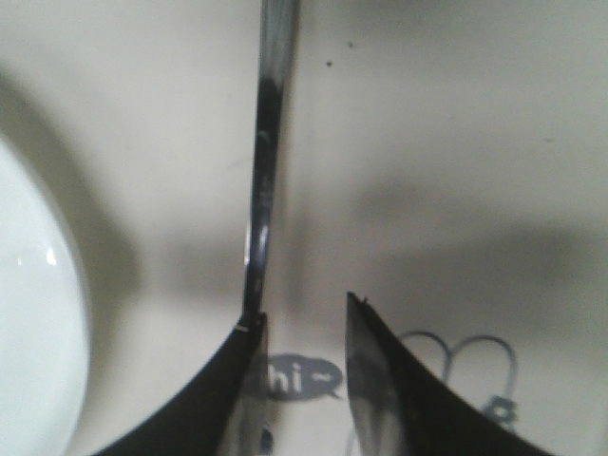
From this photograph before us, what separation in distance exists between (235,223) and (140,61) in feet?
0.183

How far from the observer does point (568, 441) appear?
164 millimetres

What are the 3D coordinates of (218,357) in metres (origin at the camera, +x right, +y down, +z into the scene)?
(-0.016, 0.027, 0.089)

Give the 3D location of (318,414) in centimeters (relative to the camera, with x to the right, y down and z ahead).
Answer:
(0.6, 6.8, 16.2)

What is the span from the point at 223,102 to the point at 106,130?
0.036 m

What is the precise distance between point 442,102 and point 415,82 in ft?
0.033

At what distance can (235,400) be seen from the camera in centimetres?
7.5

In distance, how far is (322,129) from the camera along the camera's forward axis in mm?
143

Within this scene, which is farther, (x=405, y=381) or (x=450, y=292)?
(x=450, y=292)

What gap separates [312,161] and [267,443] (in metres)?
0.099

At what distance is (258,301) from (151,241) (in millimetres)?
39

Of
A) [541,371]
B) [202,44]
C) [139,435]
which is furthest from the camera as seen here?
[541,371]

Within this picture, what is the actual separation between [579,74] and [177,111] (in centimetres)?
12.1

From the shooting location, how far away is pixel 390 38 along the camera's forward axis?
5.42 inches

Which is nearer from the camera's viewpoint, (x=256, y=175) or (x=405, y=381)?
(x=405, y=381)

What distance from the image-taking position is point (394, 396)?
7.5cm

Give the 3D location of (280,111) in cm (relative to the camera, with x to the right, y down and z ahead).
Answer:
(-0.6, -3.2, 14.2)

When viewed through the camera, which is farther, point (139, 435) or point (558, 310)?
point (558, 310)

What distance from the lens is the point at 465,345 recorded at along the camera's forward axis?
15.7 cm

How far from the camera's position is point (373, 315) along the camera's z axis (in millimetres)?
108

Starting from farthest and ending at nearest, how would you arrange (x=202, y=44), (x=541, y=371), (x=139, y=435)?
(x=541, y=371) > (x=202, y=44) > (x=139, y=435)

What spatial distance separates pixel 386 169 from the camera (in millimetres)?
146

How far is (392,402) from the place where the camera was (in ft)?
0.241
